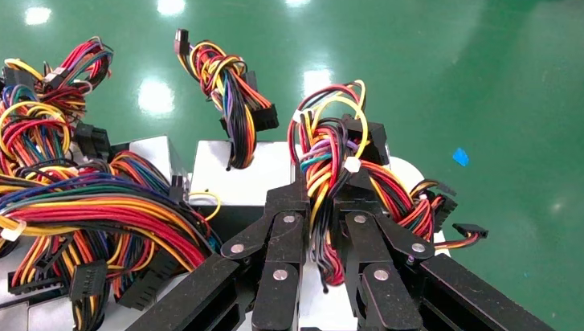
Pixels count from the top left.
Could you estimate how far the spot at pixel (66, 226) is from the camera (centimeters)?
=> 17.0 centimeters
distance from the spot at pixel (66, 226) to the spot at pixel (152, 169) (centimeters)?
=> 12.2 centimeters
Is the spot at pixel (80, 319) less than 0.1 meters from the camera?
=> No
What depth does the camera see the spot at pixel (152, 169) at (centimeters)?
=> 28.9 centimeters
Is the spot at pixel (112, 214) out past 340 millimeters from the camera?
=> No
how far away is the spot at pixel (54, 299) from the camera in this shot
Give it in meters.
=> 0.253 meters
